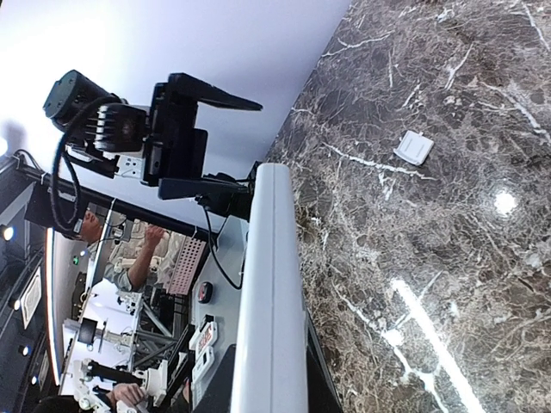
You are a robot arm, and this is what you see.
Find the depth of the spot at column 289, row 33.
Roughly 676 mm.

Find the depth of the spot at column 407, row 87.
Roughly 352 mm.

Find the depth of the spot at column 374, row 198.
Roughly 356 mm.

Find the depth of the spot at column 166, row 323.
Roughly 3504 mm.

